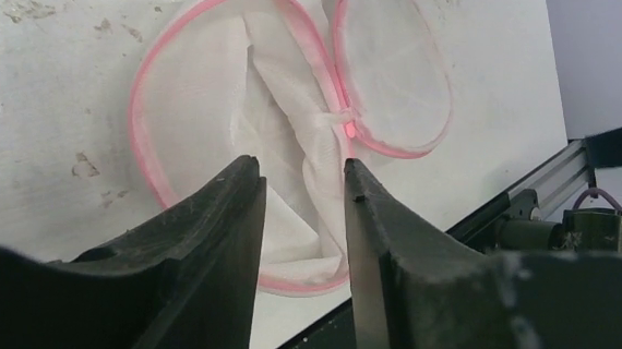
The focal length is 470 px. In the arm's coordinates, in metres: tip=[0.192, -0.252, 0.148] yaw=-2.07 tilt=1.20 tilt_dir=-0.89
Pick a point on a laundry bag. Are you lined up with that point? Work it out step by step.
Laundry bag: at (279, 87)
Where the gripper would land if lowered straight down: (168, 170)
Error right in the picture ~ 0.084 m
Error up in the picture ~ 0.054 m
Picture right, in the arm's axes = (cos(yaw), sin(yaw)) = (cos(-2.07), sin(-2.07)) = (-0.479, -0.878)
Picture up, in the arm's axes = (-sin(yaw), cos(yaw)) = (0.878, -0.479)
Move = error right * picture right + error up * picture up = 0.084 * (-0.479, -0.878) + 0.054 * (0.878, -0.479) = (0.007, -0.100) m
Target = tip + move = (0.192, -0.252) + (0.007, -0.100) = (0.199, -0.352) m
Distance to move = sqrt(0.007**2 + (-0.100)**2) = 0.100 m
Lined up (within 0.02 m)? 0.100 >= 0.02, so no
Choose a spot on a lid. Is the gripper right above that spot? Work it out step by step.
Lid: at (389, 57)
Where the gripper would land if lowered straight down: (168, 170)
Error right in the picture ~ 0.213 m
Error up in the picture ~ 0.102 m
Picture right, in the arm's axes = (cos(yaw), sin(yaw)) = (cos(-2.07), sin(-2.07)) = (-0.479, -0.878)
Picture up, in the arm's axes = (-sin(yaw), cos(yaw)) = (0.878, -0.479)
Move = error right * picture right + error up * picture up = 0.213 * (-0.479, -0.878) + 0.102 * (0.878, -0.479) = (-0.012, -0.236) m
Target = tip + move = (0.192, -0.252) + (-0.012, -0.236) = (0.180, -0.488) m
Distance to move = sqrt((-0.012)**2 + (-0.236)**2) = 0.236 m
Lined up (within 0.02 m)? 0.236 >= 0.02, so no
